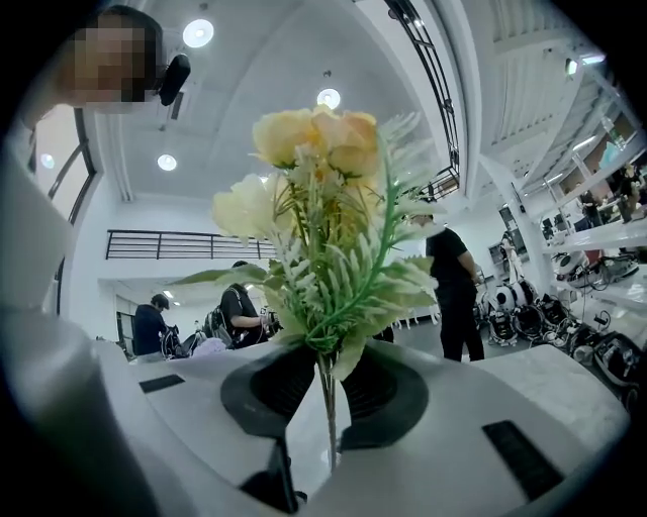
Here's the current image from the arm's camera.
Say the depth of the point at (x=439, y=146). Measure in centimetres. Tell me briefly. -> From the viewpoint of this photo, the point at (x=439, y=146) is 370.4 cm away.
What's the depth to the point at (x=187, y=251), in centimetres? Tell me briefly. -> The estimated depth of the point at (x=187, y=251) from the camera is 340.5 cm.
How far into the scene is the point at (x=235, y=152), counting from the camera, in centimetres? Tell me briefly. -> The distance between the lens and the point at (x=235, y=152) is 382.9 cm.
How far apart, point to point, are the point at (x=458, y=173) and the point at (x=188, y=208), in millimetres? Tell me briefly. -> Measured point to point, the point at (x=458, y=173) and the point at (x=188, y=208) are 8520 mm apart.
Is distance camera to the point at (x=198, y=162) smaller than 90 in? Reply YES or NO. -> NO
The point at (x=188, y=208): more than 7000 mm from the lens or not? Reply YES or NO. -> NO
